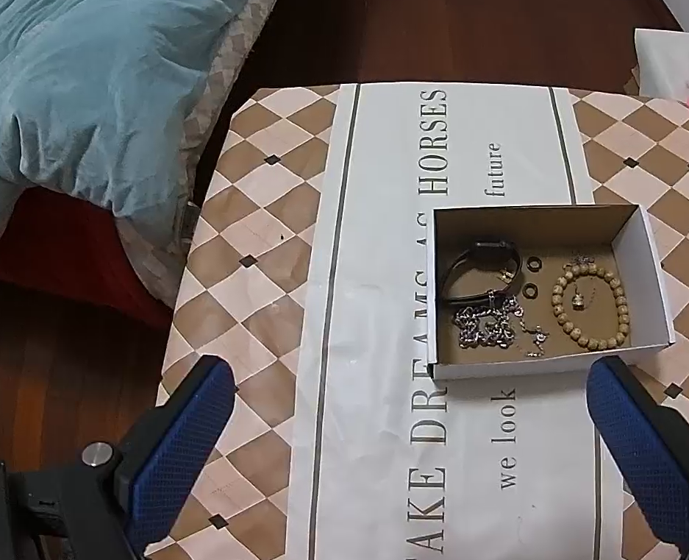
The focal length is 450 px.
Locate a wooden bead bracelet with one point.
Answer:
[593, 305]

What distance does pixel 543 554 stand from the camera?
28.1 cm

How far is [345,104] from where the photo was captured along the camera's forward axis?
48.5cm

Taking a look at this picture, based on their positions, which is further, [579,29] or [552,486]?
[579,29]

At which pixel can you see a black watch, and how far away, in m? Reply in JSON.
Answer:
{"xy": [479, 264], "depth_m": 0.382}

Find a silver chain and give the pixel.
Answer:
[486,327]

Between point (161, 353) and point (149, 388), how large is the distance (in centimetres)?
7.9

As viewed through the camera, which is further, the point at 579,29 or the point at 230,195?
the point at 579,29

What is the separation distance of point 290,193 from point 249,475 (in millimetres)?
271

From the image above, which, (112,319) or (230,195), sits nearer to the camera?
(230,195)

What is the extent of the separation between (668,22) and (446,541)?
1.526m

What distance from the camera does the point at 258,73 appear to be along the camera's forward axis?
1190 mm

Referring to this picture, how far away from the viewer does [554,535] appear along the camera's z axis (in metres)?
0.285

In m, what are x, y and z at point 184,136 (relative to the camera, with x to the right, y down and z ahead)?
(-0.207, -0.175, 0.527)

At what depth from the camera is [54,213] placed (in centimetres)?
49.7

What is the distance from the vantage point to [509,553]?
0.288 metres

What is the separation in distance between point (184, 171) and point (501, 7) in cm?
116.2

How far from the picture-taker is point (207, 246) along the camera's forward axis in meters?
0.441

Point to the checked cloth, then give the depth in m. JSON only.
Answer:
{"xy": [273, 201], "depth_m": 0.448}

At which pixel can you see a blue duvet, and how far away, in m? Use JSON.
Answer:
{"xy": [59, 40], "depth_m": 0.394}

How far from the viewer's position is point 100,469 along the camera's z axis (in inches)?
2.87

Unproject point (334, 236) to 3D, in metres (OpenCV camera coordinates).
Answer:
(-0.009, -0.040, 0.421)

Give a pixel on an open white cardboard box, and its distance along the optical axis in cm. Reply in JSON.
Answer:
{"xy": [655, 271], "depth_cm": 28.1}
